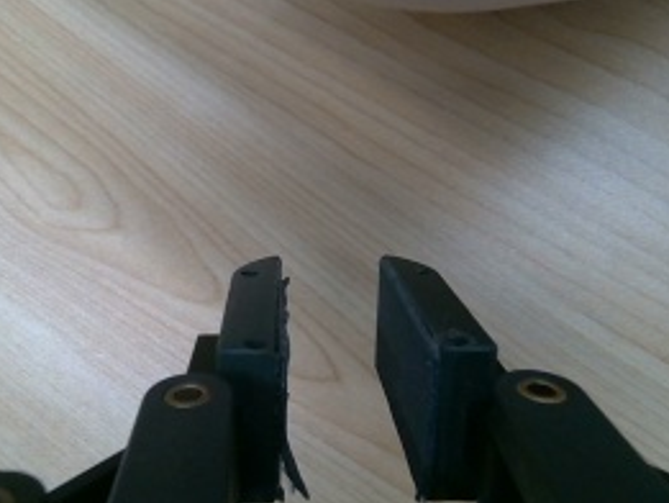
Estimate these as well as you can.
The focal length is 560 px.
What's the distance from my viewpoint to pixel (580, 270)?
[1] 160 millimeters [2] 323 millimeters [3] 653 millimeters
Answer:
[1] 160 millimeters
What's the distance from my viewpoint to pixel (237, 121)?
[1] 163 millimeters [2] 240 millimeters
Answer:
[1] 163 millimeters
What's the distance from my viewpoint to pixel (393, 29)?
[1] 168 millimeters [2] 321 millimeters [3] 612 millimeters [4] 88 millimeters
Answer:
[1] 168 millimeters
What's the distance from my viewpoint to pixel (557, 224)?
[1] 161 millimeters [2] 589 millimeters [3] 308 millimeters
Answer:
[1] 161 millimeters
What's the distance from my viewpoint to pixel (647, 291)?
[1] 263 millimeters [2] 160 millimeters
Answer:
[2] 160 millimeters
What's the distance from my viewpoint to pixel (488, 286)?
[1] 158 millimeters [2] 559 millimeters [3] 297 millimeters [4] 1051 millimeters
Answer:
[1] 158 millimeters
